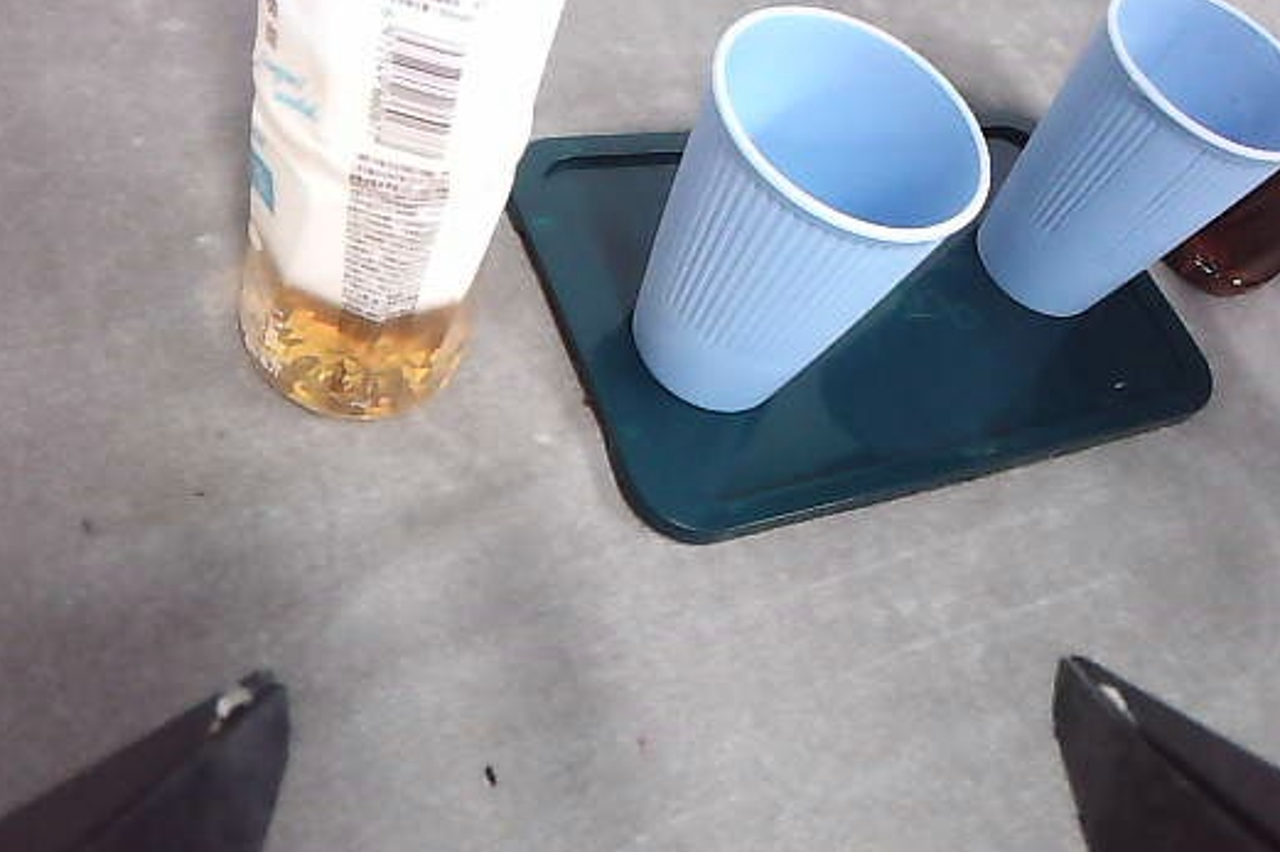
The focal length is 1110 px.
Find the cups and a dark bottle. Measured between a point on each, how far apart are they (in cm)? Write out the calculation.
Cups: pixel (804, 207), depth ≈ 28.2 cm
Dark bottle: pixel (1246, 244), depth ≈ 48.9 cm
Offset in the image plane ≈ 21.8 cm
Depth offset = 48.9 - 28.2 = 20.7 cm
Straight-line distance = sqrt(offset in the image plane^2 + depth offset^2) = sqrt(21.8^2 + 20.7^2) = 30.1 cm
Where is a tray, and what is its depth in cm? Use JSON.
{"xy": [902, 430], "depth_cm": 39.7}
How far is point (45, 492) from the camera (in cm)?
29.2
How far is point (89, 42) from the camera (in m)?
0.370
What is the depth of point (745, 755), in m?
0.320
